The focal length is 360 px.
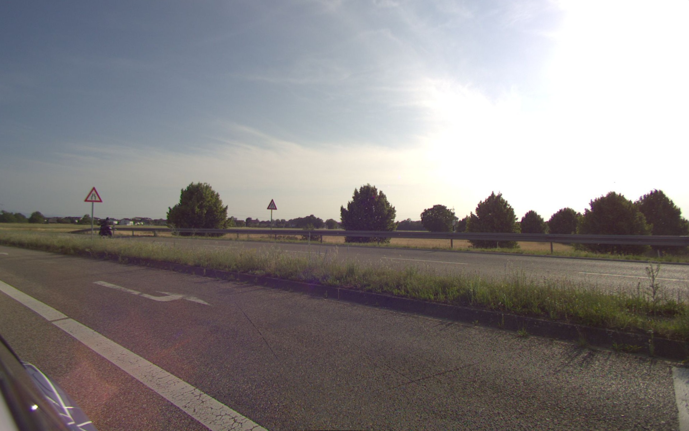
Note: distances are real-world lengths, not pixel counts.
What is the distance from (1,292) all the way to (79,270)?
3.23m

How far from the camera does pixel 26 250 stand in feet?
63.9

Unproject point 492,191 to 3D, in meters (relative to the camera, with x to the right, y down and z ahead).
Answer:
(13.98, -1.99, 32.74)

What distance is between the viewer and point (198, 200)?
117 feet

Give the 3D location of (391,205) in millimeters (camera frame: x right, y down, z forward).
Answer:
(4663, -717, 32031)

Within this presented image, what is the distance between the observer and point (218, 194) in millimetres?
37937

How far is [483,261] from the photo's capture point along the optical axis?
11749mm

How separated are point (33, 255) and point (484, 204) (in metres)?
31.7

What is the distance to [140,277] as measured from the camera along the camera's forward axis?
958 centimetres

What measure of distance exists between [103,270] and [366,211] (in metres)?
22.2

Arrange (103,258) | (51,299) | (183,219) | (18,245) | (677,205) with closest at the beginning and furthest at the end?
(51,299)
(103,258)
(18,245)
(183,219)
(677,205)

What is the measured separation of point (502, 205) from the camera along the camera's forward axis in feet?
104

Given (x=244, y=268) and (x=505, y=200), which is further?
(x=505, y=200)

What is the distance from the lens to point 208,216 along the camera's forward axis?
3612 cm

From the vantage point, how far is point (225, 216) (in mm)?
36490

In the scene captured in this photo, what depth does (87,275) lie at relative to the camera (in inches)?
393

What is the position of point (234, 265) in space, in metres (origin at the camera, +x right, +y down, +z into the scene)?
(-2.77, 1.32, 9.49)

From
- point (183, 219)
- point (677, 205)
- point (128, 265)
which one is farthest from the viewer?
point (677, 205)

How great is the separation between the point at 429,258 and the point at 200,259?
7749 millimetres

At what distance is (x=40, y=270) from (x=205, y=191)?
85.8ft

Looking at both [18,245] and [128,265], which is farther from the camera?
[18,245]

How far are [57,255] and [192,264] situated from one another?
10705mm

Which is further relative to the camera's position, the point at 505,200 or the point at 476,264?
the point at 505,200
